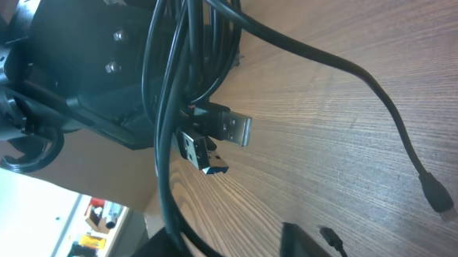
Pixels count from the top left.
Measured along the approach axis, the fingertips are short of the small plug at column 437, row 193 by 81 millimetres.
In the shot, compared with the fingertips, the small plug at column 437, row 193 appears higher.
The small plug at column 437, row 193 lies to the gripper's right.
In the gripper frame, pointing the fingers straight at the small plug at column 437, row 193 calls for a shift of 148 millimetres right and 40 millimetres down.
